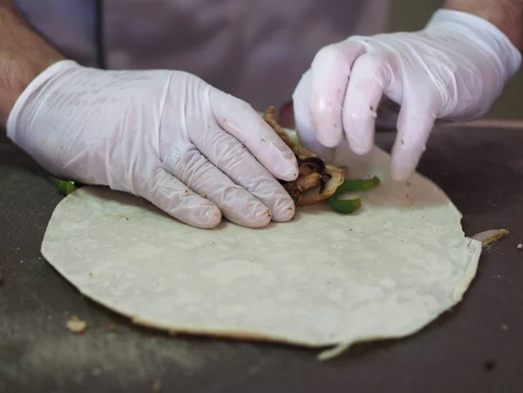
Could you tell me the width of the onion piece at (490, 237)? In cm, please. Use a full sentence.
The real-world width of the onion piece at (490, 237) is close to 1.1 centimetres.

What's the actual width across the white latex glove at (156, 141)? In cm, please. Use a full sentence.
The physical width of the white latex glove at (156, 141) comes out to 9.3 centimetres.

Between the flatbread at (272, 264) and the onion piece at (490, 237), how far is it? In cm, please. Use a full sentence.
The flatbread at (272, 264) lies at a distance from the onion piece at (490, 237) of about 16.9 centimetres.

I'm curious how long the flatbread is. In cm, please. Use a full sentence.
Along its longest axis, the flatbread measures 27.8 centimetres.

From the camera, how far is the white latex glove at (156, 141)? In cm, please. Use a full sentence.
The camera sees the white latex glove at (156, 141) at a depth of 59.8 centimetres.

